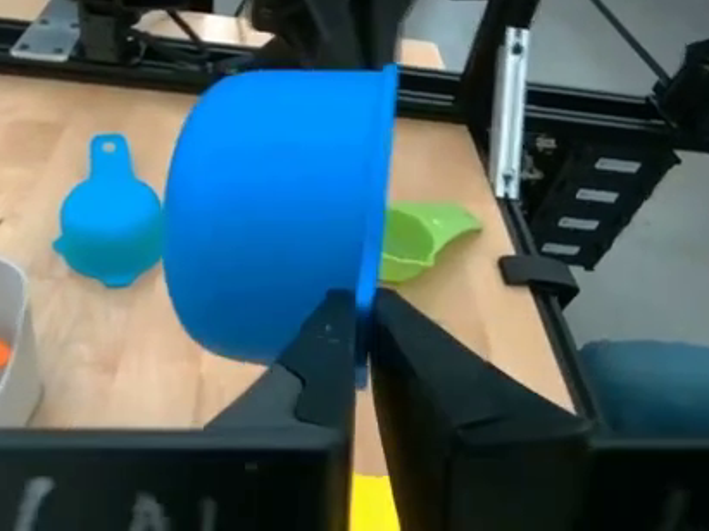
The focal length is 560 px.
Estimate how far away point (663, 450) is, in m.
0.035
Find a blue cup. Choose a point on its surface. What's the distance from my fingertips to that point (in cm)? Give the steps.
Where the fingertips would meet: at (356, 324), depth ≈ 11.0 cm
Blue cup: at (283, 152), depth ≈ 11.5 cm
Ahead = object depth - fingertip depth = 11.5 - 11.0 = 0.5 cm
Right of the fingertips ≈ -1.4 cm
Down from the fingertips ≈ -3.4 cm
Distance = √(ahead² + right² + down²) = √(0.5² + (-1.4)² + (-3.4)²) = 3.7 cm
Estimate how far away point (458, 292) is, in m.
0.399
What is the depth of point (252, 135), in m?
0.118
